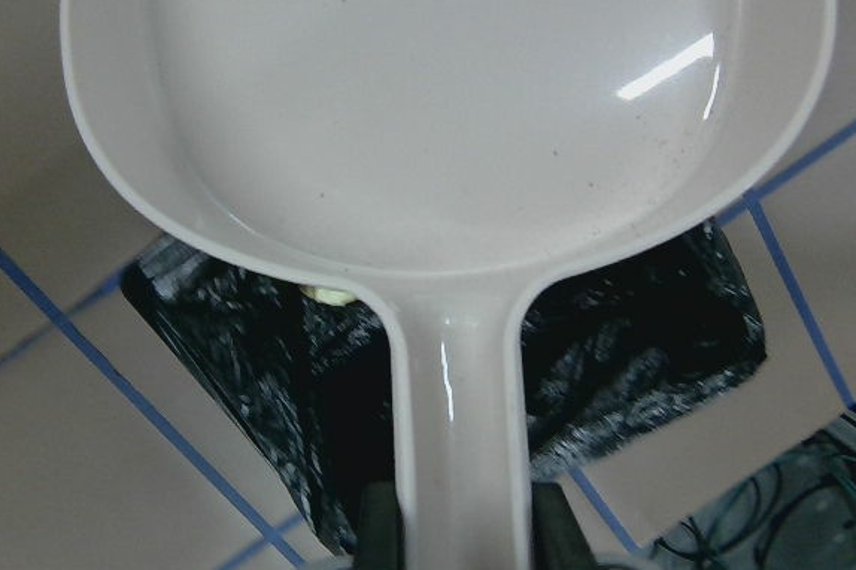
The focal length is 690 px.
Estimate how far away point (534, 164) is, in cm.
23.2
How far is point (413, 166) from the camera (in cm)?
23.5
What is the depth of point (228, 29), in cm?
24.3
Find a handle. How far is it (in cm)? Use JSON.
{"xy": [461, 458], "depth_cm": 15.3}
